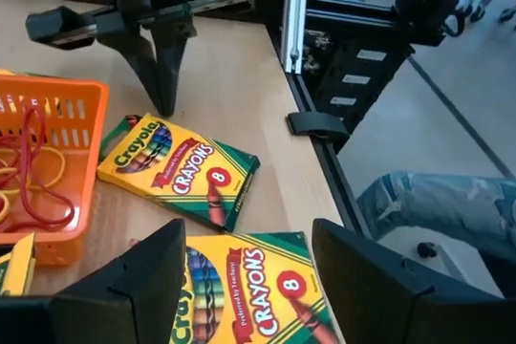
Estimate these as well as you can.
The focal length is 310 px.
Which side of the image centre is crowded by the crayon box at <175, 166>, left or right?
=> left
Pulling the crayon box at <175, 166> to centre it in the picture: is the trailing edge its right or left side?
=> left
